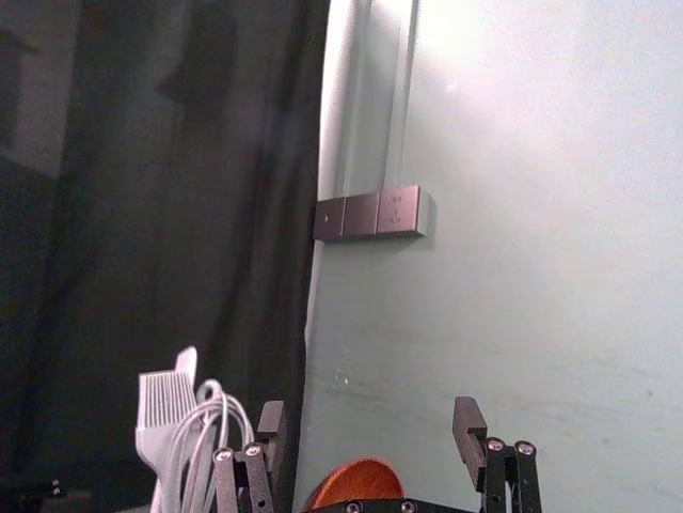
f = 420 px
Measured from the camera, the spot at (344, 414) is 33.0 inches away.
Relative to the camera, the spot at (257, 76) sits at a depth of 35.4 inches.
Comparing the spot at (502, 230) and the spot at (315, 376), the more distant object is the spot at (315, 376).
The scene depth at the spot at (219, 213) is 32.9 inches.
